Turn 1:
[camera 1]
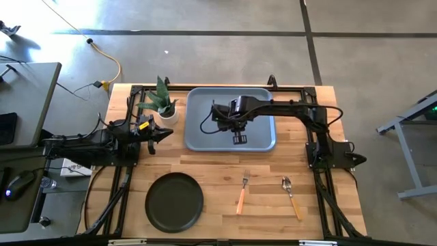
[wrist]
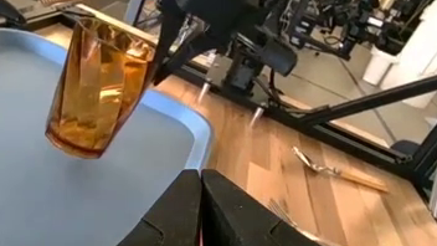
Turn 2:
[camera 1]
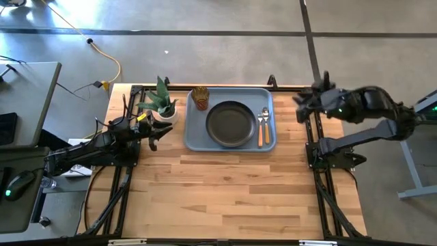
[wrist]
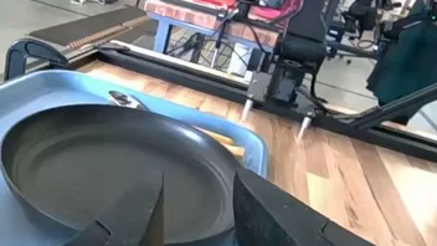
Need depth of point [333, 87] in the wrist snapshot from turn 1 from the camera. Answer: ~401.9 cm
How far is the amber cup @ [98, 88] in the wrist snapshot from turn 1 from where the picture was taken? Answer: ~34.4 cm
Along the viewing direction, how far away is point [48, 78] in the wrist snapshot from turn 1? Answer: ~52.6 cm
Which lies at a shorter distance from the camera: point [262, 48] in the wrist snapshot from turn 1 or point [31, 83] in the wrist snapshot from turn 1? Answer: point [262, 48] in the wrist snapshot from turn 1
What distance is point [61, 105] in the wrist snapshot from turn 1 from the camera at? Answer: ~35.4 cm
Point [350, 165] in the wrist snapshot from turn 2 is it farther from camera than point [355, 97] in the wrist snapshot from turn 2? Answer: no
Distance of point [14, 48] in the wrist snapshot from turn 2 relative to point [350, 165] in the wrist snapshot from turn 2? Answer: ~56.4 cm
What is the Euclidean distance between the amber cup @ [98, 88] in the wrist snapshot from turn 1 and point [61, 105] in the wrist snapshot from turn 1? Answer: ~4.2 cm
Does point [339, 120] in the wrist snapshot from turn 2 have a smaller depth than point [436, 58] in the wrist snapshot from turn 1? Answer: yes
